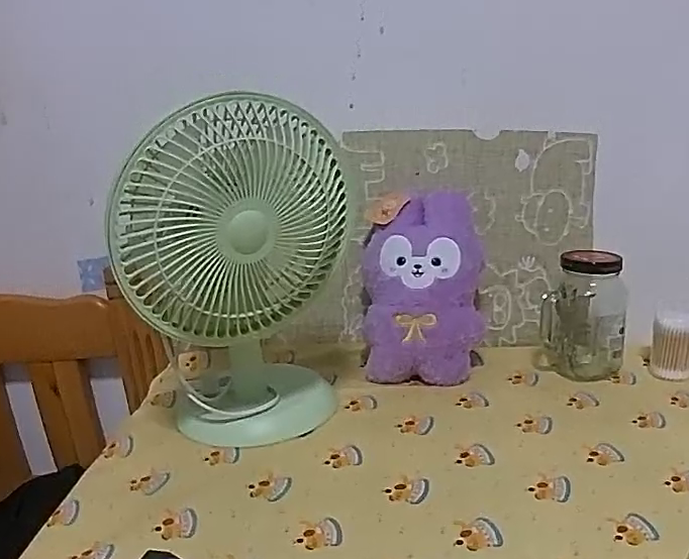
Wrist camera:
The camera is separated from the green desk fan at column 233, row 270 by 19.8 inches.
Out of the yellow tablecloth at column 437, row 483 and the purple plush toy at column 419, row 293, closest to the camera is the yellow tablecloth.
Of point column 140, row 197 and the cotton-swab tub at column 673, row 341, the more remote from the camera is the cotton-swab tub at column 673, row 341.
